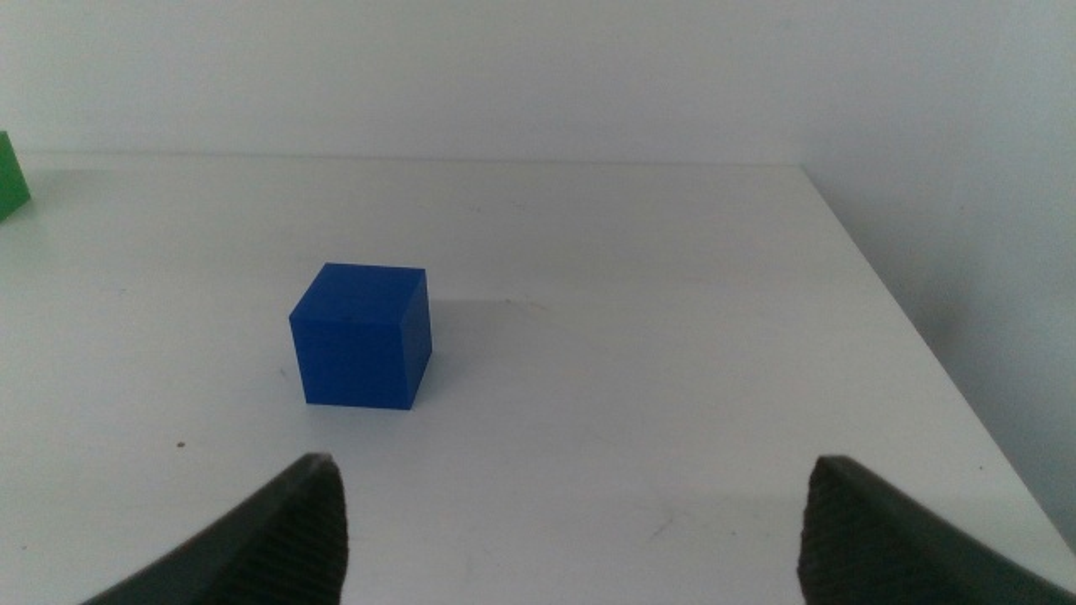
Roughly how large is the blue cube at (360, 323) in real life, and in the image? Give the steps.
Actual size ≈ 6.8 cm
Endpoints: (356, 405), (364, 266)
Apparent size = √((364 - 356)² + (405 - 266)²) = 139 px
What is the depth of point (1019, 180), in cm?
55.1
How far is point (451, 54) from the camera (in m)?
0.60
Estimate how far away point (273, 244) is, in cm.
50.5
